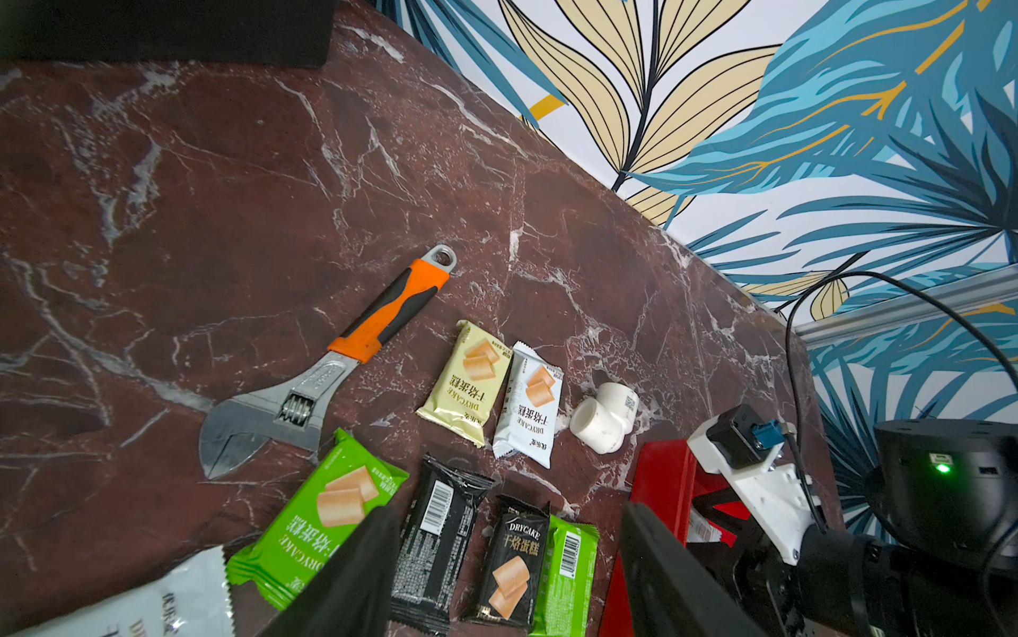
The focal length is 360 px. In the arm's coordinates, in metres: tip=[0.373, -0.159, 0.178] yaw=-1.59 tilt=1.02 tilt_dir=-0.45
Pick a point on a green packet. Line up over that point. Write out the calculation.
Green packet: at (355, 483)
Where the gripper would land: (363, 499)
Offset right in the picture ≈ -0.006 m
Offset up in the picture ≈ 0.009 m
Picture right, in the arm's axes = (cos(yaw), sin(yaw)) = (cos(-1.59), sin(-1.59)) = (-0.019, -1.000)
Picture up, in the arm's axes = (-sin(yaw), cos(yaw)) = (1.000, -0.019)
Move = offset right × picture right + offset up × picture up = -0.006 × (-0.019, -1.000) + 0.009 × (1.000, -0.019) = (0.009, 0.006) m
Target = tip + move = (0.373, -0.159) + (0.009, 0.006) = (0.382, -0.153) m
Length of the move = √(0.009² + 0.006²) = 0.011 m
Lined up to begin with (within 0.02 m)? 0.011 < 0.02, so yes
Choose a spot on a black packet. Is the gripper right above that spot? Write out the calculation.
Black packet: at (510, 580)
Where the gripper would land: (363, 499)
Offset right in the picture ≈ 0.100 m
Offset up in the picture ≈ -0.047 m
Picture right, in the arm's axes = (cos(yaw), sin(yaw)) = (cos(-1.59), sin(-1.59)) = (-0.019, -1.000)
Picture up, in the arm's axes = (-sin(yaw), cos(yaw)) = (1.000, -0.019)
Move = offset right × picture right + offset up × picture up = 0.100 × (-0.019, -1.000) + (-0.047) × (1.000, -0.019) = (-0.049, -0.099) m
Target = tip + move = (0.373, -0.159) + (-0.049, -0.099) = (0.324, -0.258) m
Length of the move = √((-0.049)² + (-0.099)²) = 0.110 m
Lined up (within 0.02 m)? 0.110 ≥ 0.02, so no
